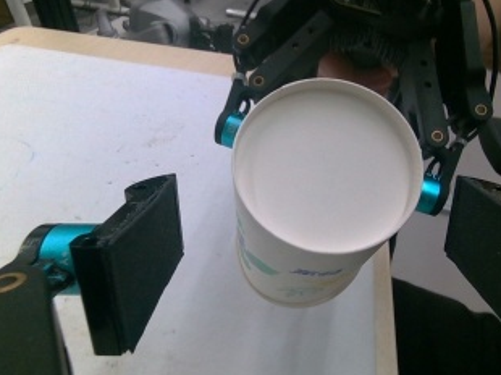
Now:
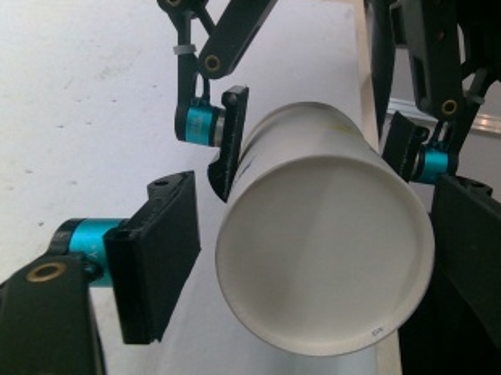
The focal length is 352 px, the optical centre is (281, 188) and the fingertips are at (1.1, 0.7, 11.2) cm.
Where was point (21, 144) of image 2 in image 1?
[75, 195]
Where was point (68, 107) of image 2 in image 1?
[118, 167]
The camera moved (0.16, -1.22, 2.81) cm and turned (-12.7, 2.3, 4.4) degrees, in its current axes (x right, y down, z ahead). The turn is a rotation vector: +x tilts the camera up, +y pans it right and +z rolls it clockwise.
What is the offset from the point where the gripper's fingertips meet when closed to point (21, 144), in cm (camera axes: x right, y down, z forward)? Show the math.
Match in image 1: (75, 195)
Lens distortion: small
Without the rotation = (75, 195) rotated by (12.7, -2.3, -4.4) degrees = (50, 132)
Parallax in x = 50 - 21 = 29 px
Pixels from centre = 50 - 281 = -231 px
Depth = (focal length · move right - pixels from centre · move ahead) / parallax = (352 · 0.16 - (-231) · 2.81) / 29 = (56.32 - (-649.11)) / 29 = 705.43 / 29 = 24.3 cm
Right of the camera ≈ -18.2 cm
Down from the camera ≈ -3.1 cm
Offset = (right, down, depth) - fingertips = (-18.2, -3.1, 24.3) - (1.1, 0.7, 11.2) = (-19.3, -3.8, 13.1) cm
Between the fingers? no
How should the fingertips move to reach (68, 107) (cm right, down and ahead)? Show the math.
Match in image 1: (118, 167)
Lens distortion: small
Without the rotation = (118, 167) rotated by (12.7, -2.3, -4.4) degrees = (90, 99)
Parallax in x = 90 - 68 = 22 px
Pixels from centre = 90 - 281 = -191 px
Depth = (focal length · move right - pixels from centre · move ahead) / parallax = (352 · 0.16 - (-191) · 2.81) / 22 = (56.32 - (-536.71)) / 22 = 593.03 / 22 = 27.0 cm
Right of the camera ≈ -16.5 cm
Down from the camera ≈ -6.3 cm
Offset = (right, down, depth) - fingertips = (-16.5, -6.3, 27.0) - (1.1, 0.7, 11.2) = (-17.6, -7.0, 15.8) cm
Between the fingers? no
